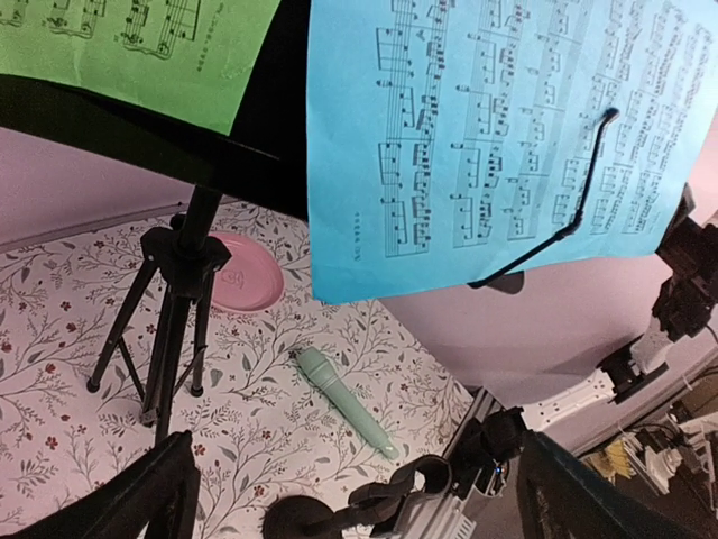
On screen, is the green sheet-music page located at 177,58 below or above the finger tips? above
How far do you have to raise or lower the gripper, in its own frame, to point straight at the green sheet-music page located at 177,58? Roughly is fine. 11 cm up
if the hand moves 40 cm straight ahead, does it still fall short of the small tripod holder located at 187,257 no
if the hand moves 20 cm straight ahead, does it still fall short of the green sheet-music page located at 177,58 no
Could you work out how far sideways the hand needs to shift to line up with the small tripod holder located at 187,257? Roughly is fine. 12 cm to the left
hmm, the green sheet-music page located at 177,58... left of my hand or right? left
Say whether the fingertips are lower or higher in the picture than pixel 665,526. higher
